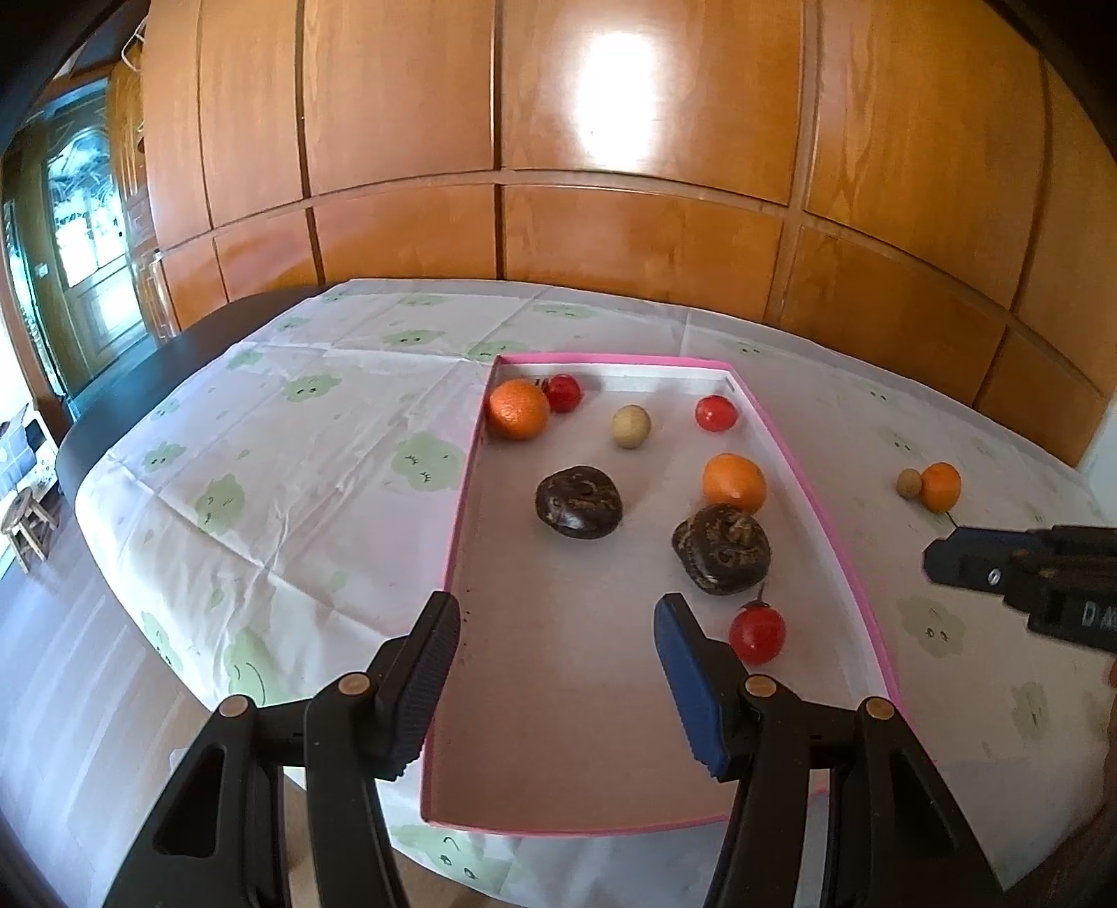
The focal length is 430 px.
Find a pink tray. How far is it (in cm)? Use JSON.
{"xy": [556, 733], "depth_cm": 14.8}
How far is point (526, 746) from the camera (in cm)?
14.3
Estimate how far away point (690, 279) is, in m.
0.482
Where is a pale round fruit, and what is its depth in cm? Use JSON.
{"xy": [630, 420], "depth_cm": 26.1}
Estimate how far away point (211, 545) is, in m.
0.208
